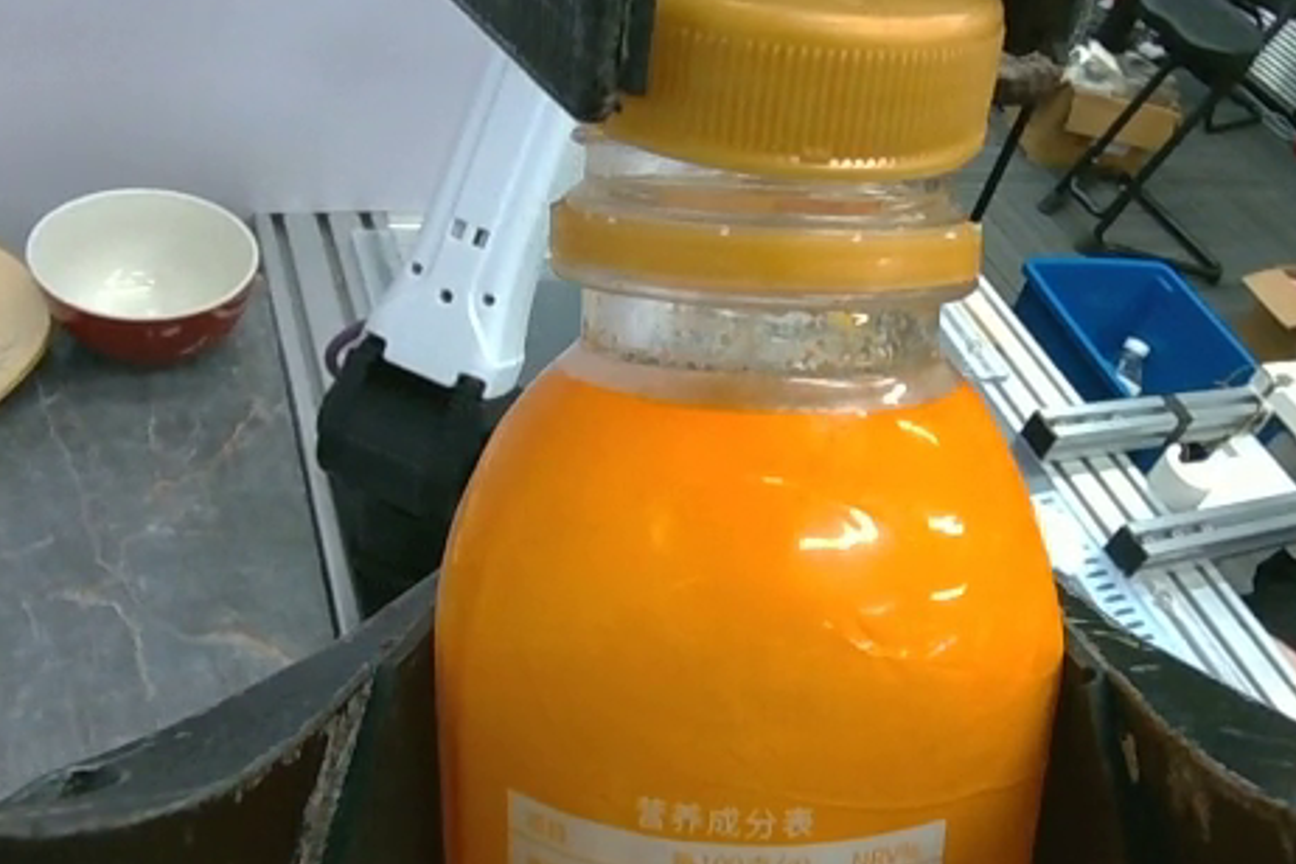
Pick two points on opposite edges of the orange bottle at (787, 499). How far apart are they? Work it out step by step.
Actual span ≈ 5.2 cm
Opposite edges: (467, 499), (1028, 499)
Span in the image = 1028 - 467 = 561 px
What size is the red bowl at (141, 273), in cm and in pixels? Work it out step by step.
Actual span ≈ 11.9 cm
Opposite edges: (29, 235), (242, 306)
Span in the image = √((242 - 29)² + (306 - 235)²) = 225 px
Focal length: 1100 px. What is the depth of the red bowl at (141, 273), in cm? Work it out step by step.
Depth = focal length · actual span / span in the image = 1100 · 11.9 / 225 = 58.2 cm
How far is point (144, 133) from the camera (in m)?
0.686
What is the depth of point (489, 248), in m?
0.471
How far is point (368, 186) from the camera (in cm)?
78.3
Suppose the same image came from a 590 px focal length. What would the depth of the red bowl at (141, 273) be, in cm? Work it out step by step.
Depth = focal length · actual span / span in the image = 590 · 11.9 / 225 = 31.2 cm
